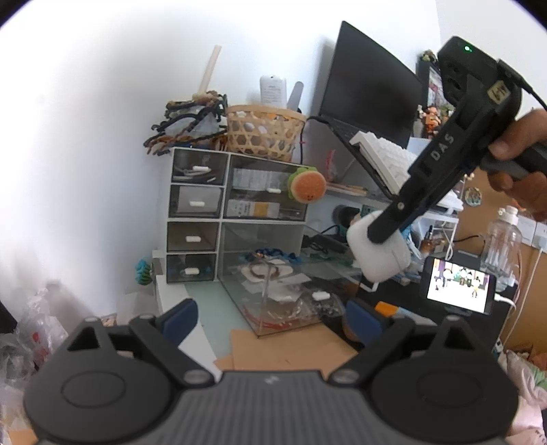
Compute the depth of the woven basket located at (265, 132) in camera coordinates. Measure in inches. 12.1 in
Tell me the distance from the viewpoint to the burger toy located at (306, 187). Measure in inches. 14.0 in
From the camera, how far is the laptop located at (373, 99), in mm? 496 mm
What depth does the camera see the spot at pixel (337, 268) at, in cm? 49.2 cm
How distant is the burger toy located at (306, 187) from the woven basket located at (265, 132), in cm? 9.9 cm
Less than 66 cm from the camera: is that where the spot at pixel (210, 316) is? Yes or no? yes
